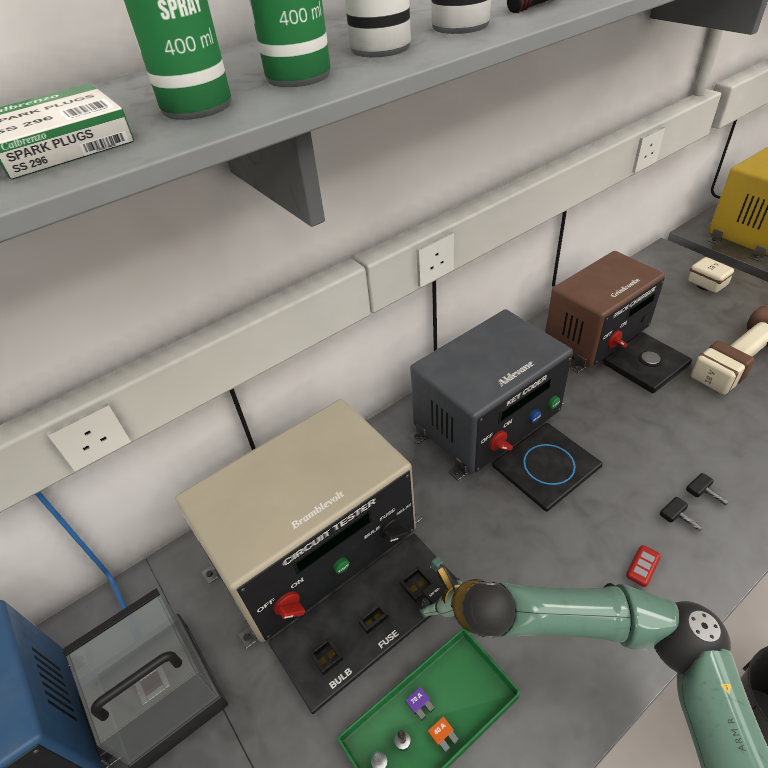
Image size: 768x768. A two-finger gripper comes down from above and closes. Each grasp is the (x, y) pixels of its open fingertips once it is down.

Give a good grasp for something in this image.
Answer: [[689, 502], [716, 478]]

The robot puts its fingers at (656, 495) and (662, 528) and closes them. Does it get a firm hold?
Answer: No

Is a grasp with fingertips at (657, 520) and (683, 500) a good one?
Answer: Yes

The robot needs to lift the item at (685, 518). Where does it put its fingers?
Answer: [[668, 495], [677, 529]]

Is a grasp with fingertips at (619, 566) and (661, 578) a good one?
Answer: Yes

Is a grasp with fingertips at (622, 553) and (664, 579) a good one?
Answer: Yes

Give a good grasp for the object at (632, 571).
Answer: [[625, 558], [659, 577]]

